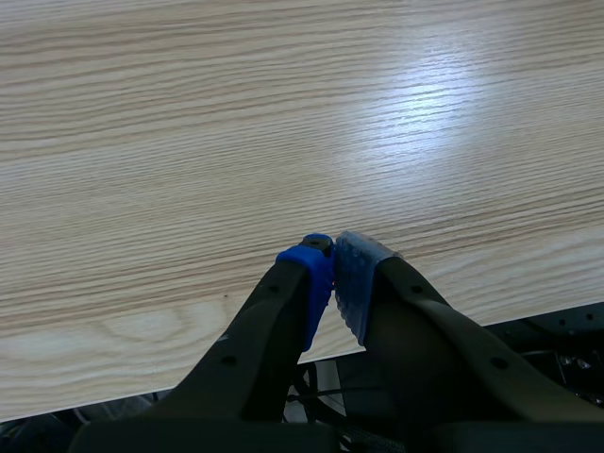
Length of the straight line joining the spot at [294, 159] and the spot at [564, 80], in centimetres?
Answer: 15.1 cm
What's the distance to the spot at [377, 213] from the camera position, in centimetres?
Answer: 18.1 cm
What distance is there between the spot at [87, 112] and the spot at [377, 213], in centimetres?
Answer: 15.9 cm
What's the distance to the spot at [131, 162] from the camera position, in centimetres?
Answer: 18.6 cm
Could you estimate how far the spot at [98, 243] is from the camera, in centimetres?
Answer: 17.8 cm
Give the 3D distance separating the spot at [369, 171] and the spot at [98, 243]. I need it in centimetres.
Answer: 13.7 cm
distance camera the spot at [294, 159]
I need it in centimetres.
Answer: 18.7 cm
Depth reading at the spot at [87, 112], in centimetres?
Answer: 19.2 cm
